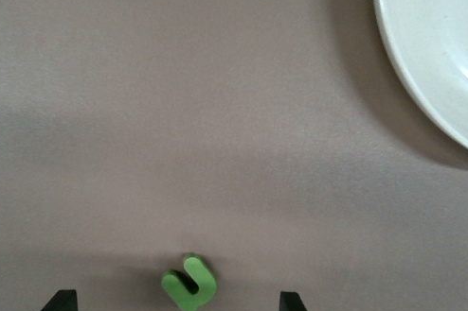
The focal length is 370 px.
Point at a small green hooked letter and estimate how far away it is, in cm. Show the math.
Location: (189, 284)
Edge pixels: (171, 299), (209, 269)
Apparent size = √((209 - 171)² + (299 - 269)²) = 48 px
Physical size ≈ 2.5 cm
Distance = focal length × physical size / apparent size = 370 × 2.5 / 48 = 19.3 cm
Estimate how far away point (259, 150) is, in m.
0.186
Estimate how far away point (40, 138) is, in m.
0.178
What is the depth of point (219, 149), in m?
0.184
